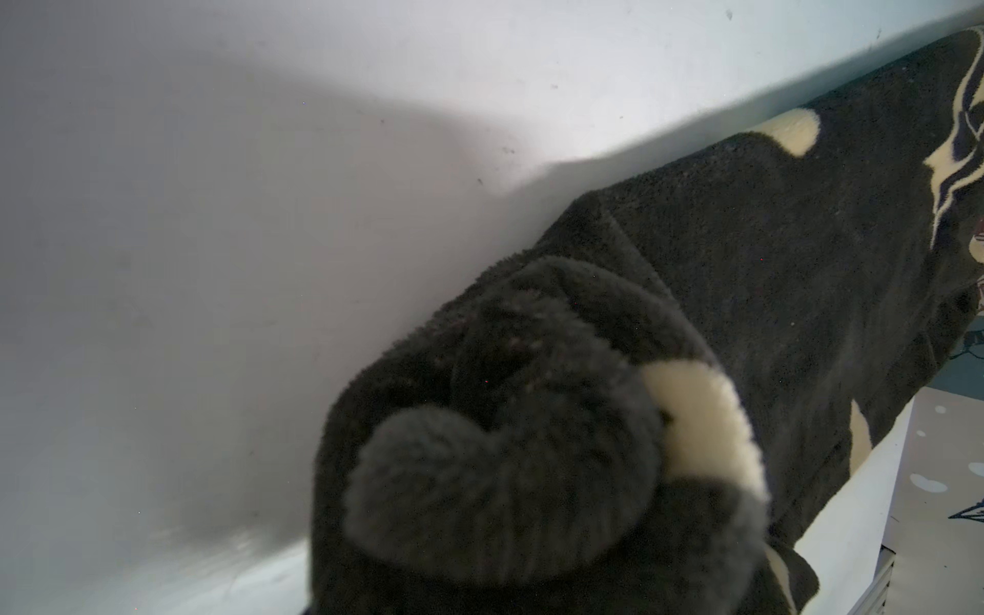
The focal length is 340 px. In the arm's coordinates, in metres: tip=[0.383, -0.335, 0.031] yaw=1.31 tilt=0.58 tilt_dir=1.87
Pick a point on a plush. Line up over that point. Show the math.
Plush: at (815, 302)
Going straight down, the gripper lands at: (462, 462)
Offset right in the picture ≈ 0.179 m
Offset up in the picture ≈ 0.036 m
Picture right, in the arm's axes = (cos(yaw), sin(yaw)) = (cos(1.31), sin(1.31)) = (0.258, 0.966)
Picture up, in the arm's axes = (-sin(yaw), cos(yaw)) = (-0.966, 0.258)
Move = offset right * picture right + offset up * picture up = 0.179 * (0.258, 0.966) + 0.036 * (-0.966, 0.258) = (0.011, 0.182) m
New position = tip + move = (0.383, -0.335) + (0.011, 0.182) = (0.394, -0.153) m
Distance to move = sqrt(0.011^2 + 0.182^2) = 0.182 m
Lined up before the move (within 0.02 m)? 0.182 >= 0.02, so no
